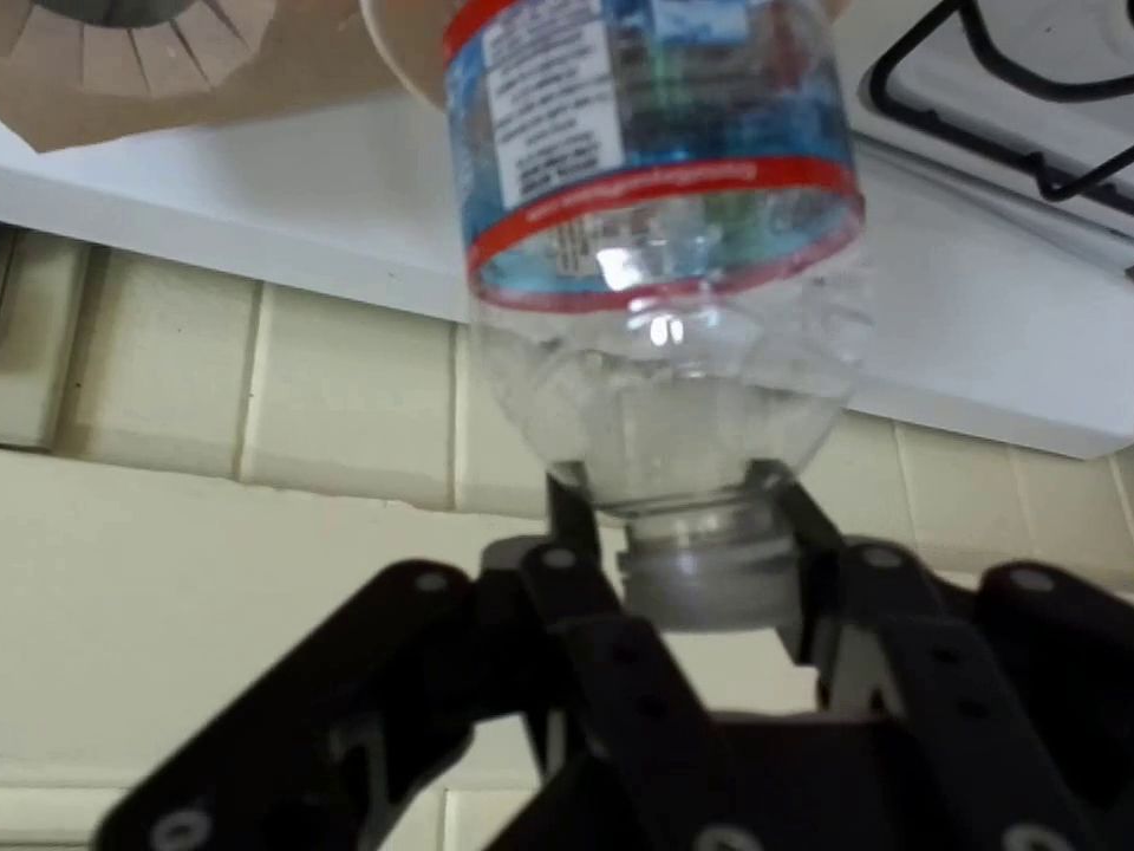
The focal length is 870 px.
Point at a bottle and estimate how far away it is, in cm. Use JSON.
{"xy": [659, 199], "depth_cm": 12.1}
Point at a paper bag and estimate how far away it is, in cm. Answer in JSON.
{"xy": [82, 84], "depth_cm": 20.7}
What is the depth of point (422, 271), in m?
0.322
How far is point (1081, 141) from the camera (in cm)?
40.4
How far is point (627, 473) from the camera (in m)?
0.135
